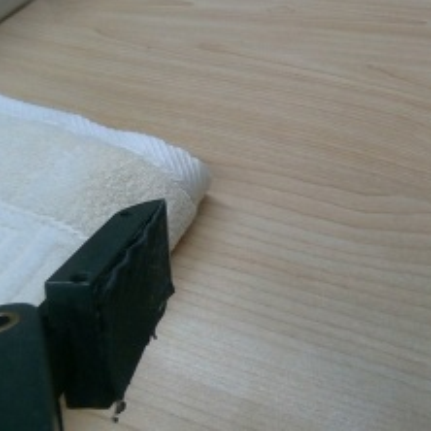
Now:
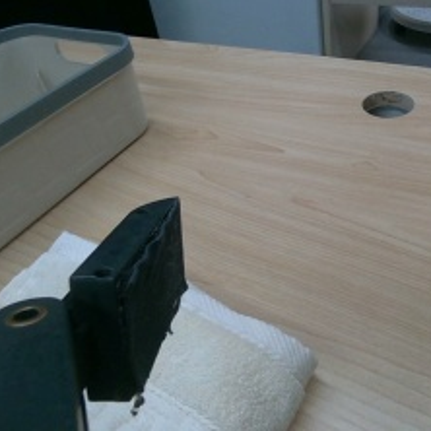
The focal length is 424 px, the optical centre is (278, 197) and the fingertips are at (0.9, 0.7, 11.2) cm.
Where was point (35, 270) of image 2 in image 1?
out of view
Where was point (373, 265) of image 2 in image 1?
[285, 95]
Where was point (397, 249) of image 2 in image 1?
[311, 79]
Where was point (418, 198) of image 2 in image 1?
[336, 34]
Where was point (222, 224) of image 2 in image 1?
[118, 74]
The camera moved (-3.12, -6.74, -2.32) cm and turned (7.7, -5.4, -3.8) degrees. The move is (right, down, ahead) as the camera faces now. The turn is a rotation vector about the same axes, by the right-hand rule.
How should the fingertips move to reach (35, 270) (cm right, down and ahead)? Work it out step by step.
In image 1: out of view, so can't triangulate
Depth ≈ 24.9 cm
Right of the camera ≈ -14.4 cm
Down from the camera ≈ 4.4 cm
From the fingertips = (right, down, depth) - fingertips = (-14.4, 4.4, 24.9) - (0.9, 0.7, 11.2) = (-15.3, 3.7, 13.7) cm
Is that point where the fingertips would close? no
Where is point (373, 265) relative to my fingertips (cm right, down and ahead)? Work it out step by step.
In image 1: (285, 95)
Lens distortion: small
With the camera's turn undone = (285, 95) rotated by (-7.7, 5.4, 3.8) degrees = (329, 155)
Shift in y = 155 - 265 = -110 px
Pixels from centre = 155 - 197 = -42 px
Depth = (focal length · move down - pixels from centre · move ahead) / shift = (424 · (-6.74) - (-42) · (-2.32)) / (-110) = (-2857.76 - 97.44) / (-110) = -2955.2 / (-110) = 26.9 cm
Right of the camera = (x - centre x) · depth / focal length = (373 - 278) · 26.9 / 424 = 6.0 cm
Down from the camera = (y - centre y) · depth / focal length = (265 - 197) · 26.9 / 424 = 4.3 cm
From the fingertips = (right, down, depth) - fingertips = (6.0, 4.3, 26.9) - (0.9, 0.7, 11.2) = (5.1, 3.6, 15.7) cm
Is that point where the fingertips would close? no
